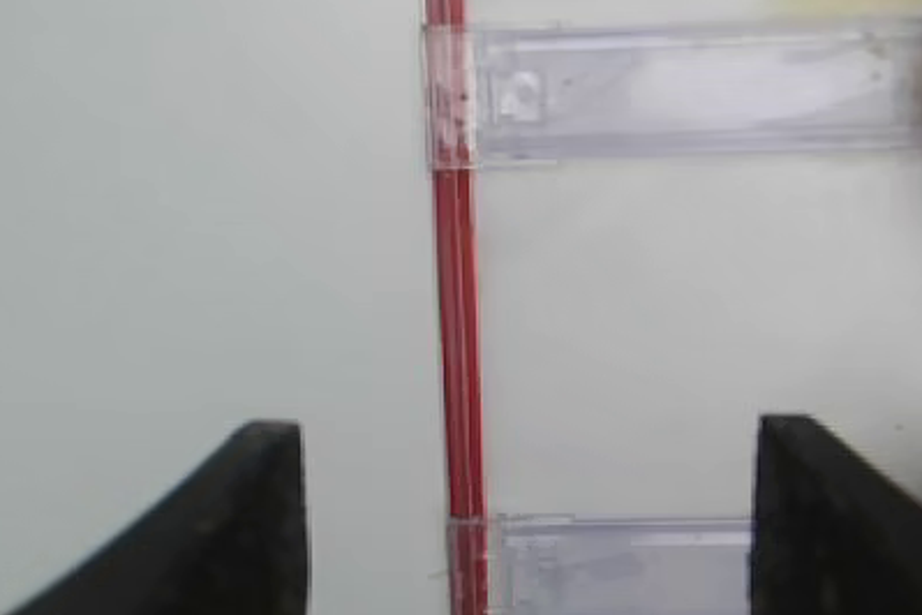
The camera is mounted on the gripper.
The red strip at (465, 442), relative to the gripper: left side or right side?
left

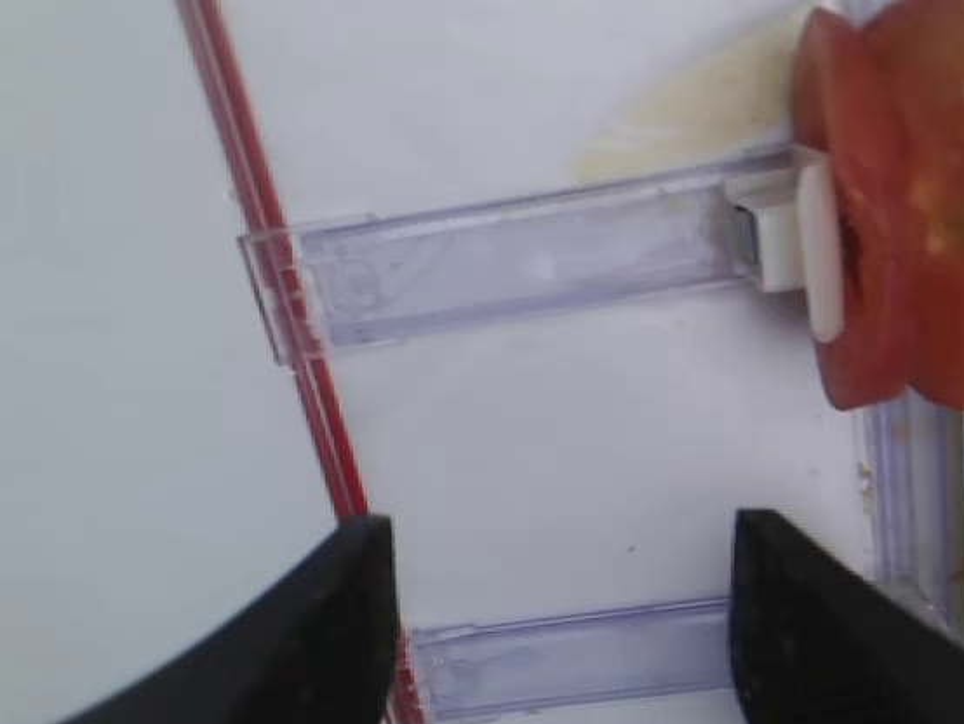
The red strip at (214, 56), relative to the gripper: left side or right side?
left

